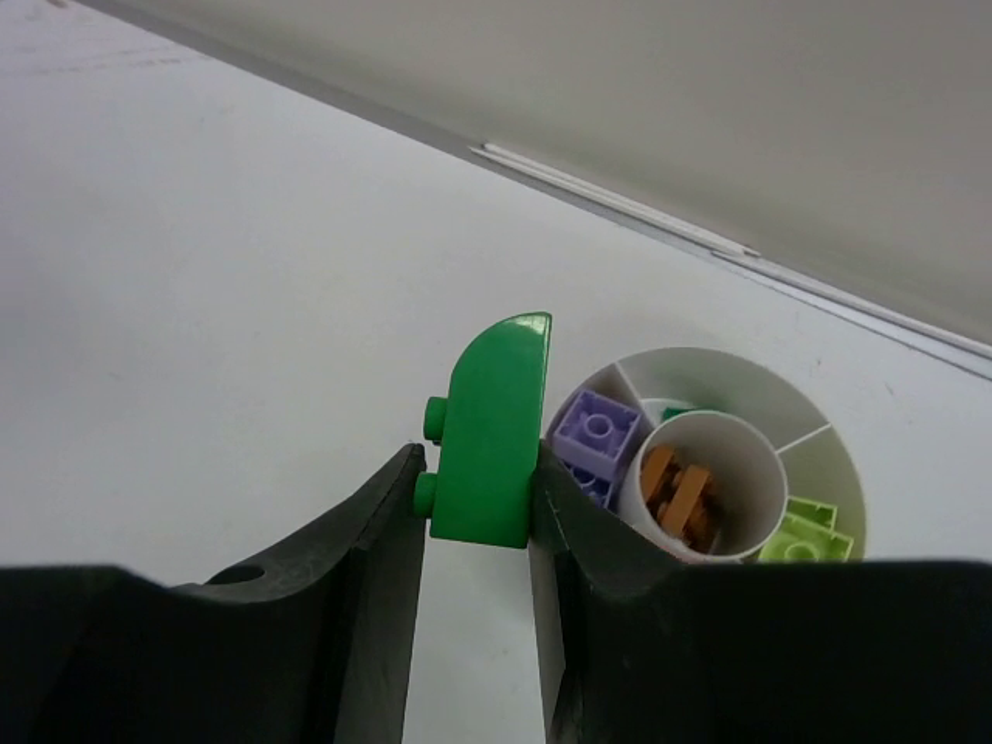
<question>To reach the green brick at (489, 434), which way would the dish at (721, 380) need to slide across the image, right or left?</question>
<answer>Left</answer>
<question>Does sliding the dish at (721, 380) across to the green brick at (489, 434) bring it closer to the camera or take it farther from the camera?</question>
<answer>Closer</answer>
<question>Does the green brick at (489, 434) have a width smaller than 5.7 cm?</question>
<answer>Yes</answer>
